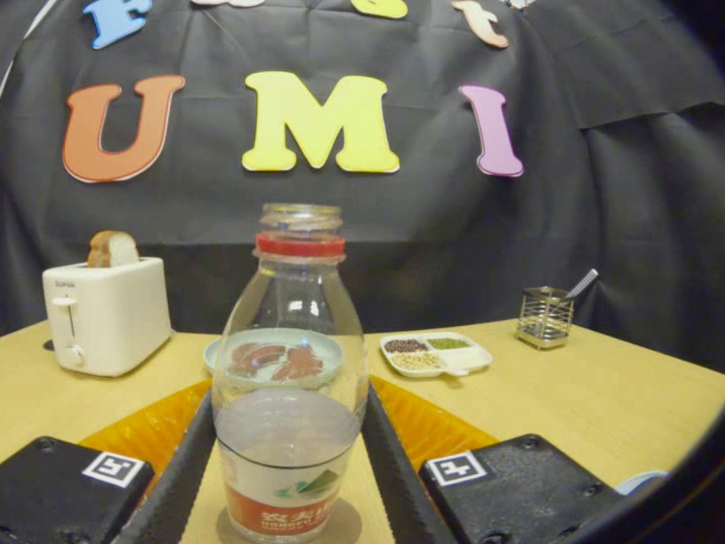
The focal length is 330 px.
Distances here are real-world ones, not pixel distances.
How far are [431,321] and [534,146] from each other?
653 mm

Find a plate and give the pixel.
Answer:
(213, 353)

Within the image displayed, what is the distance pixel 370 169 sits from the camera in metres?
0.69

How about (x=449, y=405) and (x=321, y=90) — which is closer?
(x=449, y=405)

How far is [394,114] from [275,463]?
2.601 feet

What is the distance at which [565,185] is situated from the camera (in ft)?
2.81

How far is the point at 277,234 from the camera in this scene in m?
0.10

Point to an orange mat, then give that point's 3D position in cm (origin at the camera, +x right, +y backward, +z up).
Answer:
[148, 429], at (-7.2, -8.8, -6.7)

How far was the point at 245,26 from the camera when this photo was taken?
1.949 ft

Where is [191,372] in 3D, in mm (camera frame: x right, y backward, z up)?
(-213, -371, -154)

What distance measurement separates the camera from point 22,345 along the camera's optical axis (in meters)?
0.32

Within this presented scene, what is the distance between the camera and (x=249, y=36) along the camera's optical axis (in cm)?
60.0

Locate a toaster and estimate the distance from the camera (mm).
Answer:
[105, 315], 301 mm

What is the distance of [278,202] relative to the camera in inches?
24.86

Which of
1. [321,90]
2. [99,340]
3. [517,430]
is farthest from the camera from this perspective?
[321,90]

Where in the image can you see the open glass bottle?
(289, 389)

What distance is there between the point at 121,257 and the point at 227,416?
419 millimetres

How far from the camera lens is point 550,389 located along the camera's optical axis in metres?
0.33

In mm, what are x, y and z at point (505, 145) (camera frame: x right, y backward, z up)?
(411, -789, 379)

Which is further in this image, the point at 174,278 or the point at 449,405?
the point at 174,278

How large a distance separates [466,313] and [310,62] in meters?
0.79
